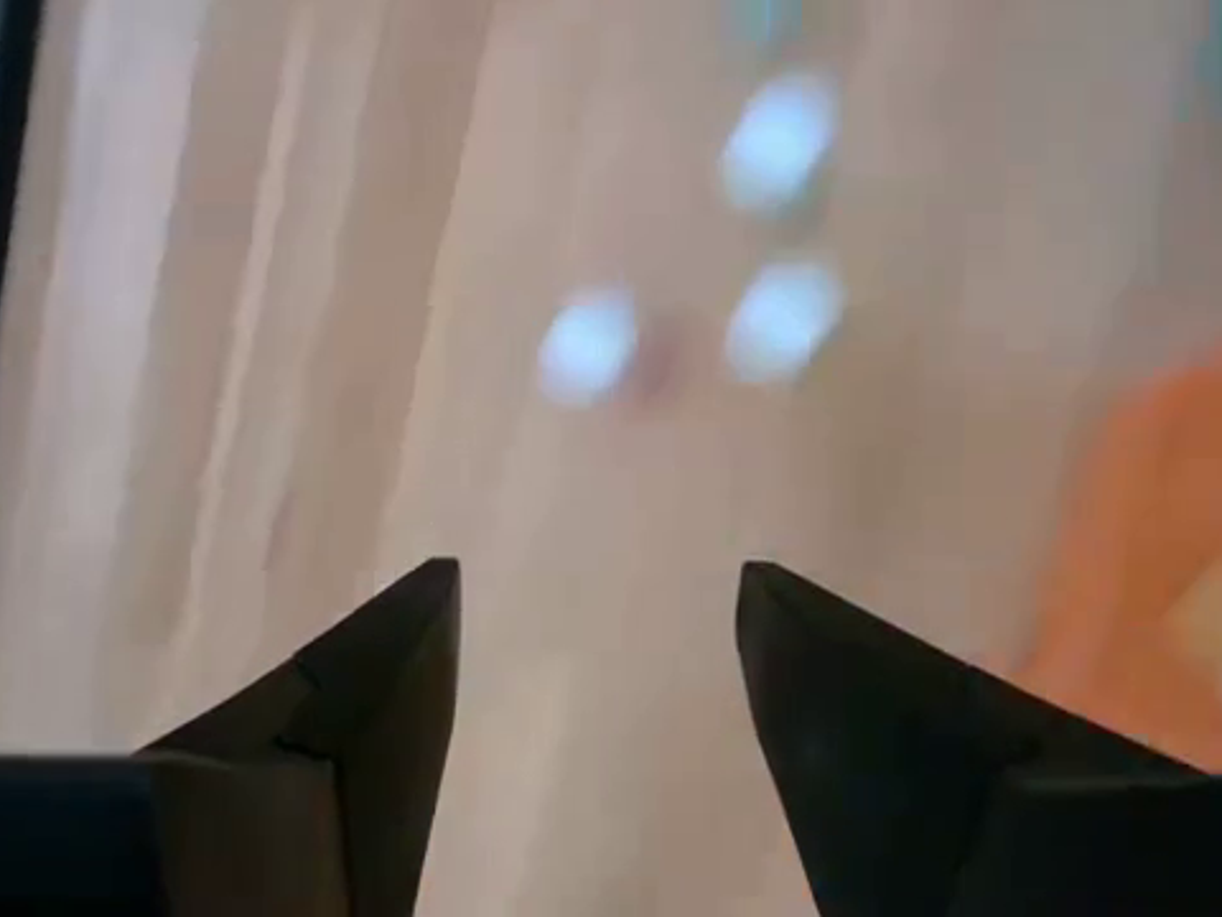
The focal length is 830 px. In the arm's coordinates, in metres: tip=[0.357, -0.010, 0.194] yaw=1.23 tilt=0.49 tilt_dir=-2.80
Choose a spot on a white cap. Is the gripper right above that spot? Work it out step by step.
White cap: at (586, 347)
Where the gripper would land: (734, 532)
Gap right in the picture ≈ -0.038 m
Gap up in the picture ≈ 0.060 m
Picture right, in the arm's axes = (cos(yaw), sin(yaw)) = (cos(1.23), sin(1.23)) = (0.334, 0.942)
Picture up, in the arm's axes = (-sin(yaw), cos(yaw)) = (-0.942, 0.334)
Move = gap right · picture right + gap up · picture up = -0.038 · (0.334, 0.942) + 0.060 · (-0.942, 0.334) = (-0.069, -0.016) m
New position = tip + move = (0.357, -0.010) + (-0.069, -0.016) = (0.288, -0.026) m
Distance to move = √((-0.069)² + (-0.016)²) = 0.071 m
Lined up (within 0.02 m)? 0.071 ≥ 0.02, so no
